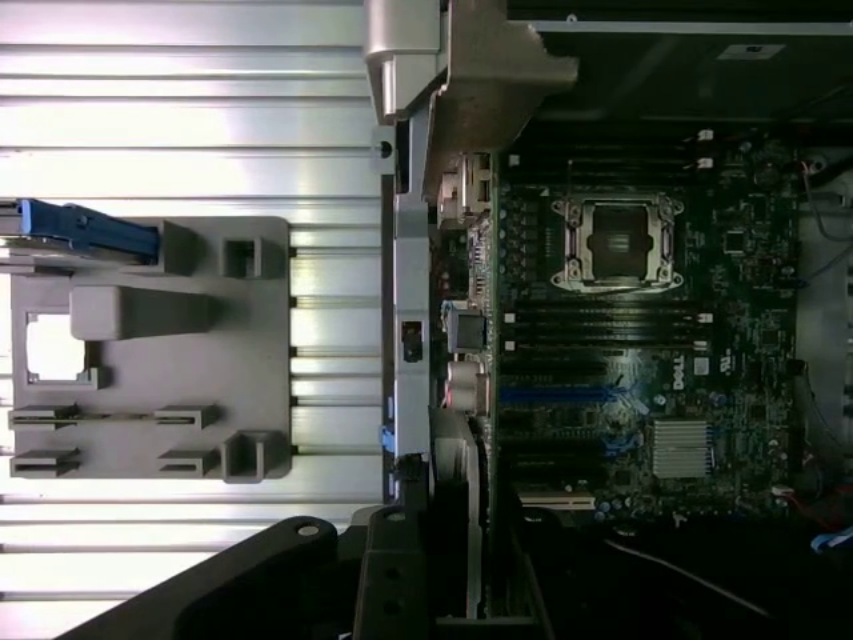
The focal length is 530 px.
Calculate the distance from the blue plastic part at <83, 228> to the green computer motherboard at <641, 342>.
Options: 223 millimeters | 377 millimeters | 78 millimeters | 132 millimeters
377 millimeters
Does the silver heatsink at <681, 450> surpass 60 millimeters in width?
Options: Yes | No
No
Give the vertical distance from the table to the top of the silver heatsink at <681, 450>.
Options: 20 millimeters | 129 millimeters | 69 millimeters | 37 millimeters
20 millimeters
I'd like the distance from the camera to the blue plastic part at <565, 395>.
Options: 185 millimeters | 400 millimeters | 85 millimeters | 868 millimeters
400 millimeters
